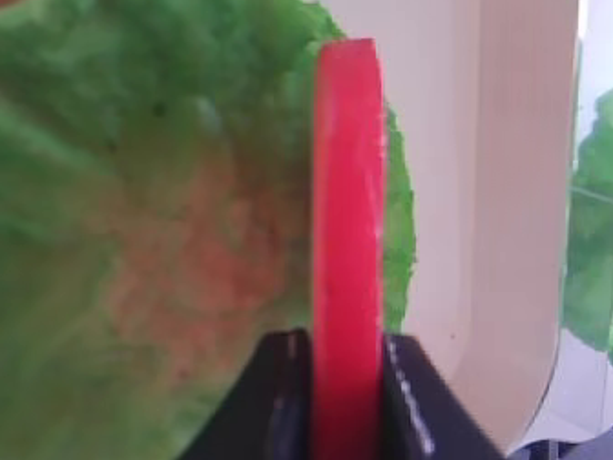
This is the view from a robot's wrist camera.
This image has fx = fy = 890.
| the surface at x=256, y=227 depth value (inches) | 6.7 |
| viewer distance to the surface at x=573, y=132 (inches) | 8.8 |
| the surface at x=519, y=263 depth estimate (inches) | 9.8 |
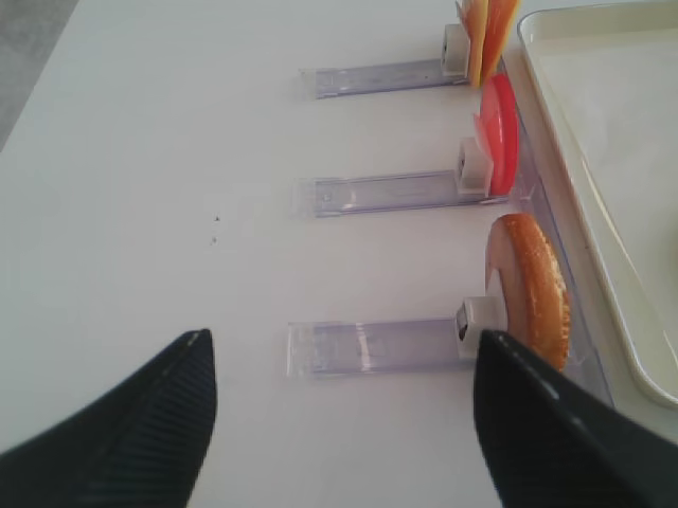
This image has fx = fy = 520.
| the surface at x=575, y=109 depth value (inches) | 17.0 |
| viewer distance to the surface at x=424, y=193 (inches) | 15.6 |
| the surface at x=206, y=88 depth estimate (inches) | 19.7 |
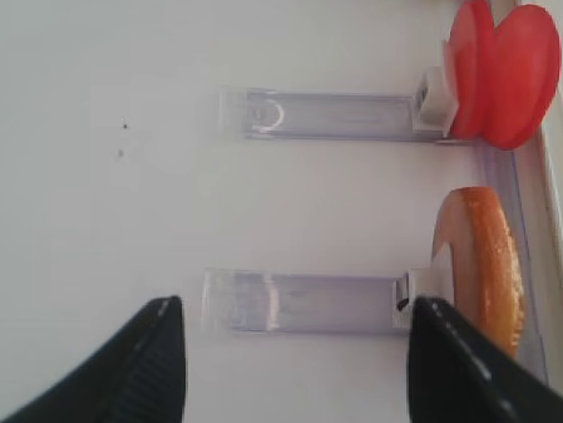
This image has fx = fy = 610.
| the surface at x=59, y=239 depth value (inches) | 14.4 |
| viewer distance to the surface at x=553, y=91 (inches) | 12.6 |
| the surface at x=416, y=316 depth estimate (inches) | 4.4 |
